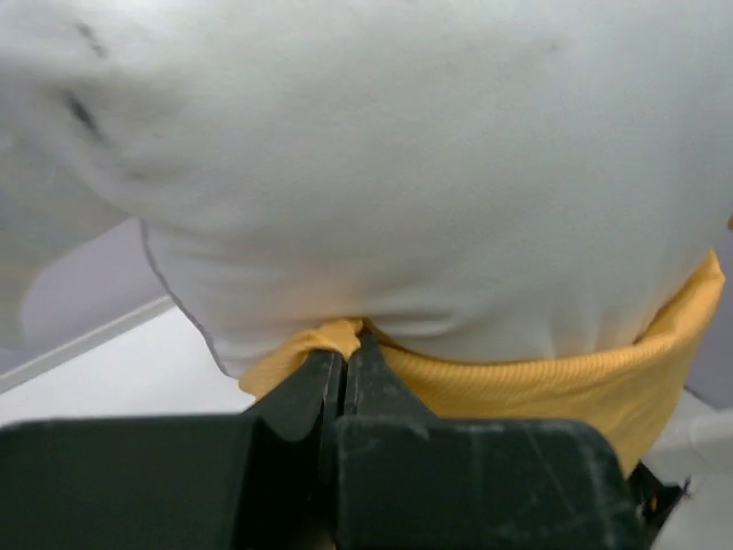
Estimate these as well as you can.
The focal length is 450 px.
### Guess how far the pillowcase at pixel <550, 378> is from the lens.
15.3 centimeters or so.

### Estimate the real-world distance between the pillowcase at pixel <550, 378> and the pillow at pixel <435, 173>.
It's about 8.4 centimeters.

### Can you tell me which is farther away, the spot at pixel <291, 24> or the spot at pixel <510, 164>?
The spot at pixel <510, 164> is farther.

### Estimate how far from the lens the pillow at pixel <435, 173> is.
11.6 centimeters, roughly.

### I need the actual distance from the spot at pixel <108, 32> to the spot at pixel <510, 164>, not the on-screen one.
About 10.0 centimeters.

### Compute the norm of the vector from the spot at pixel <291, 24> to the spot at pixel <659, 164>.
They're about 12.1 centimeters apart.

